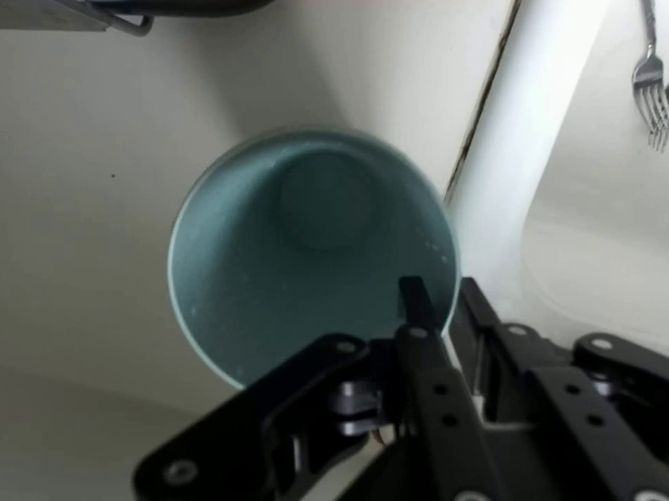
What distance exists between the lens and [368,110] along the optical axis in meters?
0.277

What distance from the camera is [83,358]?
31.2 cm

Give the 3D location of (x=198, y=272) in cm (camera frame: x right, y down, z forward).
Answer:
(-4.6, 0.7, 17.3)

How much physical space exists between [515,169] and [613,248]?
0.271 metres

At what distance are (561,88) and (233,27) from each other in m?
0.173

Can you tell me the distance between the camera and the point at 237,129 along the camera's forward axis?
27.9 centimetres

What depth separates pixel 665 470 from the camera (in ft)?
0.241

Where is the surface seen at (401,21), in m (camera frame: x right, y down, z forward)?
(0.035, -0.119, 0.266)

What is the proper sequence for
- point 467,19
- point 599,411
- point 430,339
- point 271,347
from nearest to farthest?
point 599,411, point 430,339, point 271,347, point 467,19

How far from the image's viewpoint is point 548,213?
1.540ft

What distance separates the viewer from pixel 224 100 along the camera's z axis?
10.83 inches

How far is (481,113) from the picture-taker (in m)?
0.275

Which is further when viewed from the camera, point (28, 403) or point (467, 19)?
point (28, 403)

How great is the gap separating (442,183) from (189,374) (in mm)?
190

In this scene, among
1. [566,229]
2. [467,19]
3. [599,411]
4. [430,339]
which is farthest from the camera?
[566,229]

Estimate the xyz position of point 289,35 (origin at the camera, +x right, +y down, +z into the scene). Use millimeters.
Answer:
(-23, -112, 267)

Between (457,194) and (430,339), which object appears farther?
(457,194)

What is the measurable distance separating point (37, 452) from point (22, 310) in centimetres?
8.1

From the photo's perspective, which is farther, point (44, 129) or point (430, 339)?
point (44, 129)

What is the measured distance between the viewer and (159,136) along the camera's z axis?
0.919 feet

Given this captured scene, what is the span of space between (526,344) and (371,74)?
7.54 inches

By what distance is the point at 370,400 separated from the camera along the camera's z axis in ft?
0.397

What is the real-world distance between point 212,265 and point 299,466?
96 mm
